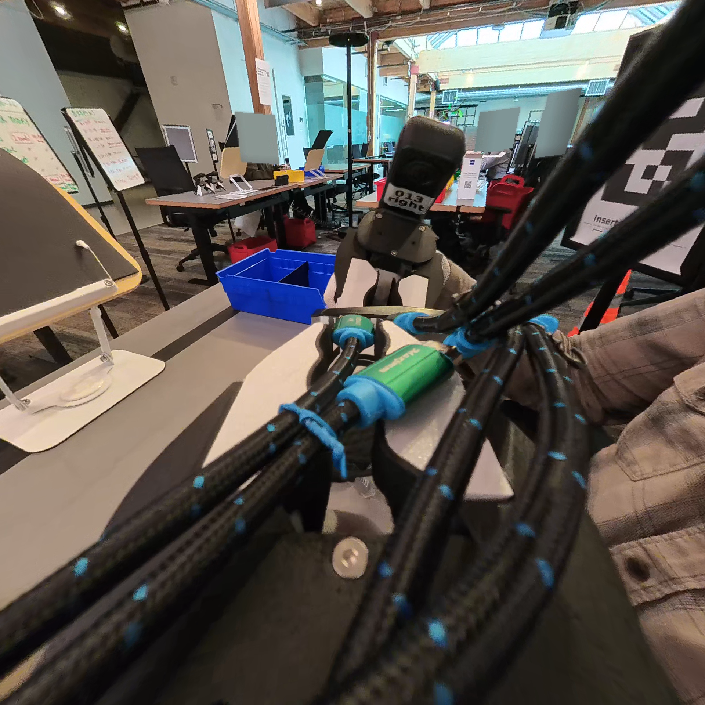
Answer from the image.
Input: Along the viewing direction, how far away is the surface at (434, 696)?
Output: roughly 3.6 cm
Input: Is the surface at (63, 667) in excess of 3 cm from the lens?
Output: yes
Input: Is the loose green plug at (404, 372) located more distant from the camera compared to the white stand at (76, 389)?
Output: no
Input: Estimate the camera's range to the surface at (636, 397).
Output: roughly 33.6 cm
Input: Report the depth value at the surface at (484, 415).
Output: roughly 7.0 cm
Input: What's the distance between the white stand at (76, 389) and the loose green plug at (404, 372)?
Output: roughly 67.0 cm
